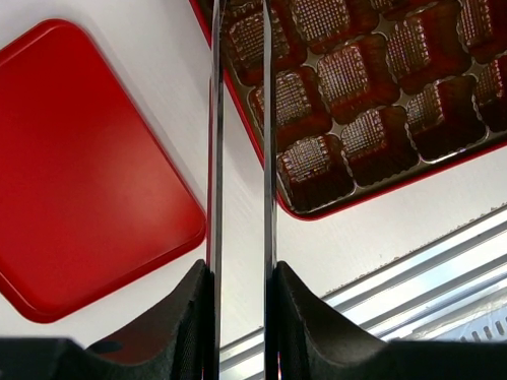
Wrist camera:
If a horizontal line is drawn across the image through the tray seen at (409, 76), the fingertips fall below it.
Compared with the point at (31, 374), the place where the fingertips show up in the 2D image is higher.
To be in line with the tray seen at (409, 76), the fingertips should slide 0.111 meters right.
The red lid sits 0.218 meters from the gripper's fingertips.
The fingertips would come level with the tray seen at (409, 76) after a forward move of 0.160 meters.
